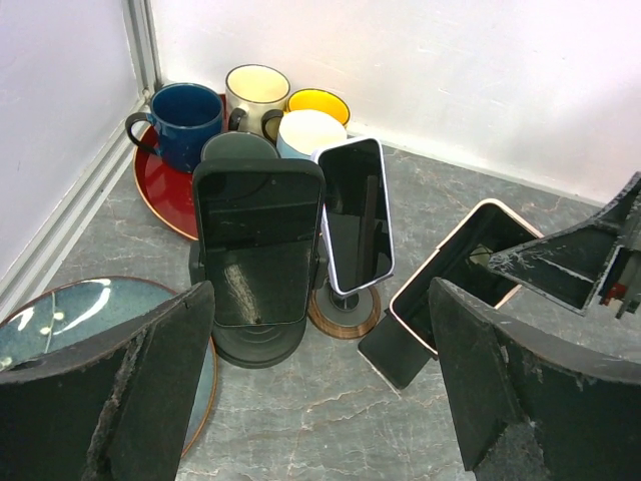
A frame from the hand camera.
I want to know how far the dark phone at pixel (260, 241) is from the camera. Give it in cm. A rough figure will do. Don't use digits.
twenty-five centimetres
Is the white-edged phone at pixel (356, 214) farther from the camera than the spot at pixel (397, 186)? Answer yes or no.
no
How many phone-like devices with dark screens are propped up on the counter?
Three
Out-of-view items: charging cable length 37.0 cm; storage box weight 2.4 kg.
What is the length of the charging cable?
The charging cable is 37.0 cm long.
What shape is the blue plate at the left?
The blue plate is round.
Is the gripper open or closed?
The gripper is open.
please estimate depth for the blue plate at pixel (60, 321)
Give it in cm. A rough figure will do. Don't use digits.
thirty-nine centimetres
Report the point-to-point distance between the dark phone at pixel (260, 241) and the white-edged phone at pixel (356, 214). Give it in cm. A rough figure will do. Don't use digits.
fifteen centimetres
